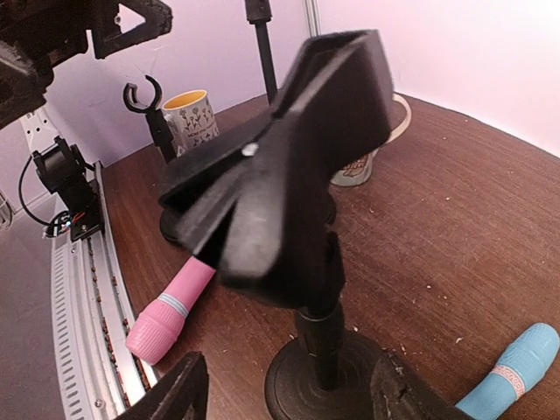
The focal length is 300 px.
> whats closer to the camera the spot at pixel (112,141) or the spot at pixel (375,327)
spot at pixel (375,327)
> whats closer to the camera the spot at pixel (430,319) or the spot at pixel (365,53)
spot at pixel (365,53)
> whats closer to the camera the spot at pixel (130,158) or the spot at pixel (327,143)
spot at pixel (327,143)
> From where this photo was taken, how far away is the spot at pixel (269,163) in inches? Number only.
2.4
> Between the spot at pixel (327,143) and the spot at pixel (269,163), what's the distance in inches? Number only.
0.8
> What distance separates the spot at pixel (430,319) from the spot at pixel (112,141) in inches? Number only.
29.9
